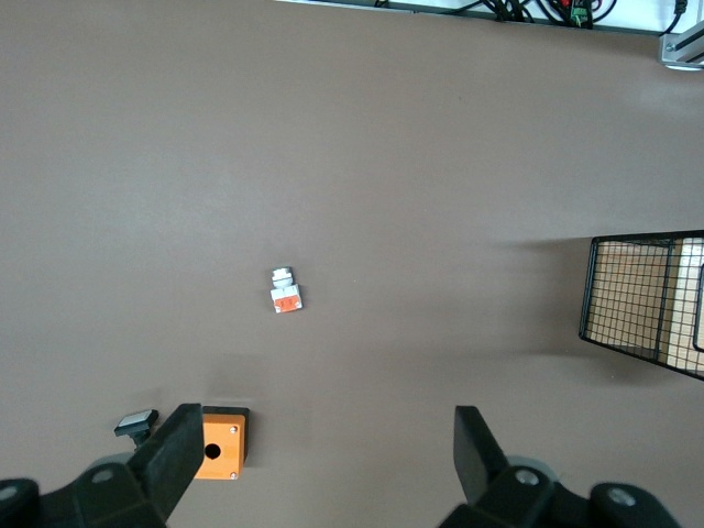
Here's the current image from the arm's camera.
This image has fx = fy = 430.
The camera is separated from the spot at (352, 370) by 0.638 meters.
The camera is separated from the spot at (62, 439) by 0.622 meters.
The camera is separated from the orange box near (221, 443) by 0.573 meters.
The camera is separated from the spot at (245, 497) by 0.639 meters.
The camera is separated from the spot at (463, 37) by 0.626 meters.
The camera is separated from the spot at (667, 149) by 0.647 meters.
